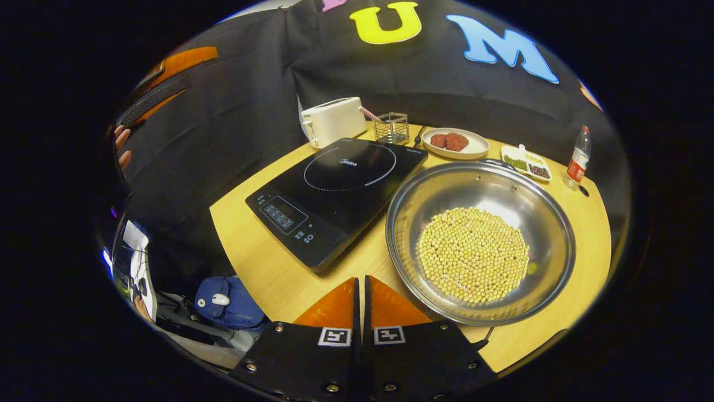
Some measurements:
Need depth of the wide steel pot @ <485, 186> from the camera. Answer in centimeters.
=> 25.5 cm.
Need depth of the black induction cooktop @ <334, 190> from the camera. Answer in centimeters.
=> 29.9 cm.
Need depth of the blue bag @ <226, 302> from the camera. Answer in centimeters.
=> 49.3 cm.
Need depth of the white toaster @ <333, 120> from the camera. Answer in centimeters.
=> 51.0 cm.
Need depth of the surface at <273, 211> from the camera. Answer in centimeters.
=> 27.6 cm.
Need depth of the surface at <388, 176> from the camera. Answer in centimeters.
=> 31.0 cm.
